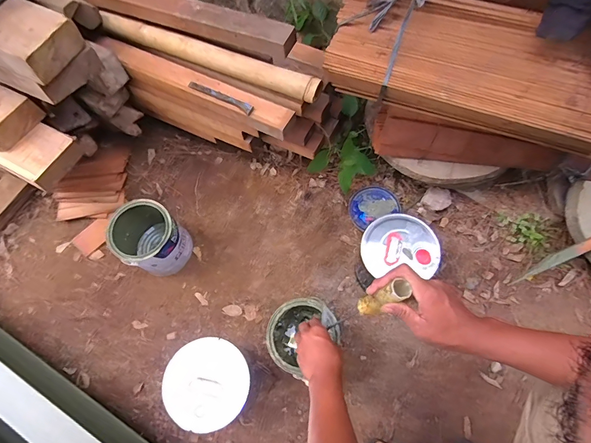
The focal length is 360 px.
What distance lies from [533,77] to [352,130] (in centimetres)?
48.9

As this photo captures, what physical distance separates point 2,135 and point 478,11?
1132mm

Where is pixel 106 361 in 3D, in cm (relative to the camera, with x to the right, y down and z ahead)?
(-50.4, 37.4, 97.5)

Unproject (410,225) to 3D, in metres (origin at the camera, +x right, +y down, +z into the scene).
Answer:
(0.287, 0.010, 0.907)

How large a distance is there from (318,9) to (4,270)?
1247 millimetres

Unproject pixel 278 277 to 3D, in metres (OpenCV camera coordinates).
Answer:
(-0.051, 0.163, 1.059)

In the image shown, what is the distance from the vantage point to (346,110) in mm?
1119

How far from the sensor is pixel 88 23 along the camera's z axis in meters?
0.967

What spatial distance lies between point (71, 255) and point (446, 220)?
1.135 metres

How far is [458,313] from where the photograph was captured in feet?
1.569

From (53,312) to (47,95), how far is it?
0.594m

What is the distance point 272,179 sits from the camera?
1155mm

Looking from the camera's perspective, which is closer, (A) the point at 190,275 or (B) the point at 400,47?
(B) the point at 400,47

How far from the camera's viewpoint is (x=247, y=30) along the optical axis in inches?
32.92

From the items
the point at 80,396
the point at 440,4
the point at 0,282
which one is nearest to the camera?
the point at 440,4

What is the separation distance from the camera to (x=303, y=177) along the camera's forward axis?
116.8cm

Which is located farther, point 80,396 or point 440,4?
point 80,396

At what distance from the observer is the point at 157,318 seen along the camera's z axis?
3.349 ft

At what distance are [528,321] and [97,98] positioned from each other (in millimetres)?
1350

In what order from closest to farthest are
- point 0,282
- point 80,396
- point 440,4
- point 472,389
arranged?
1. point 440,4
2. point 80,396
3. point 472,389
4. point 0,282

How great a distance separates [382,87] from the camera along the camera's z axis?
29.99 inches

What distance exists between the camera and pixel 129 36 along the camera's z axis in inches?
38.86

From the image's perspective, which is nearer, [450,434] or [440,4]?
[440,4]
